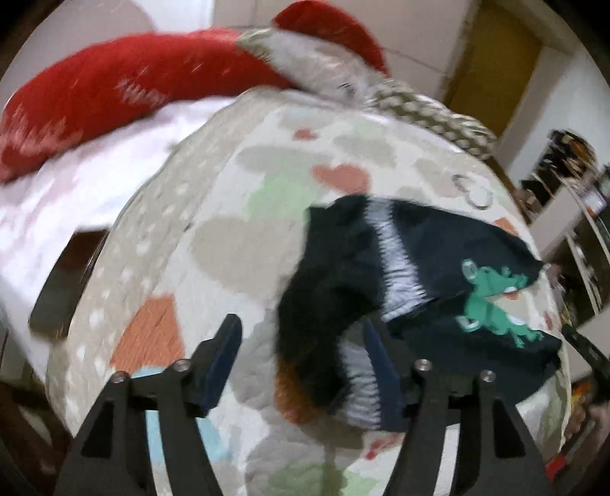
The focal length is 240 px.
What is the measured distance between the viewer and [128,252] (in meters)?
0.203

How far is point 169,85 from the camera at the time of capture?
36.4 cm

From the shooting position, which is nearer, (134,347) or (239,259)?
(134,347)

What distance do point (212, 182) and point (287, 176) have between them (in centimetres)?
10.3

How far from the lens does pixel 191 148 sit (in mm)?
310

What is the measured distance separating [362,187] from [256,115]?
0.904 feet

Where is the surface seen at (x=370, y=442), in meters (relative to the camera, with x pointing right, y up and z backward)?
(0.056, -0.154, -0.143)

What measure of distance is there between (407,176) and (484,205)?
202mm

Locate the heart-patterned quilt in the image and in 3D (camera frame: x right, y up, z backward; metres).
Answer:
(214, 244), at (-0.092, 0.012, -0.231)

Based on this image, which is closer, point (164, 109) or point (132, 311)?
point (132, 311)

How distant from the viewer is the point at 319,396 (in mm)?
136

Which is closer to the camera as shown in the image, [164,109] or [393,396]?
[393,396]

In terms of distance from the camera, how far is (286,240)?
0.812 feet

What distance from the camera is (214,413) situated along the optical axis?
141 millimetres

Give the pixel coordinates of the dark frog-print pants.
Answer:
(427,267)

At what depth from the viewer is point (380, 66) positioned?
68.5cm

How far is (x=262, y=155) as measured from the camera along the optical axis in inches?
13.12

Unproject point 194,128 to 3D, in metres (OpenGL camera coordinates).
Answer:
(-0.213, 0.251, -0.376)

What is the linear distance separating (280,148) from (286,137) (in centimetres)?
4.4
